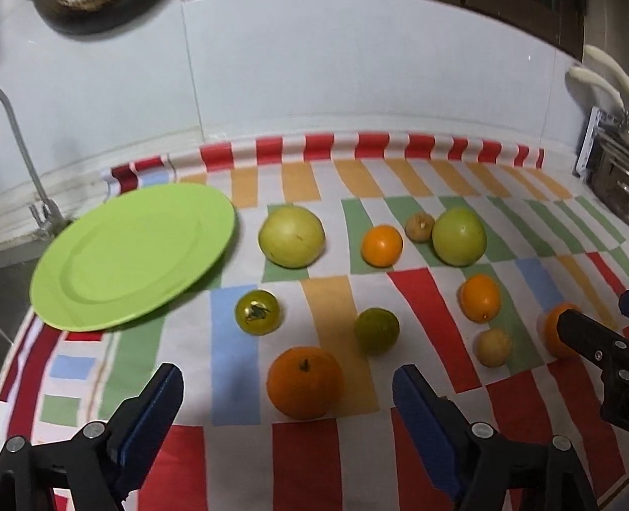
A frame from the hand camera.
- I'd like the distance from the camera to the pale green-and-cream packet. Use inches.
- Pale green-and-cream packet not found
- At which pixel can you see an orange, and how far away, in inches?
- column 305, row 382, 5.5 inches
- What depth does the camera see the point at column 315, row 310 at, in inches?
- 8.4 inches
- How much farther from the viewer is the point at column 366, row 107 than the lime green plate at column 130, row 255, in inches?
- 5.4 inches
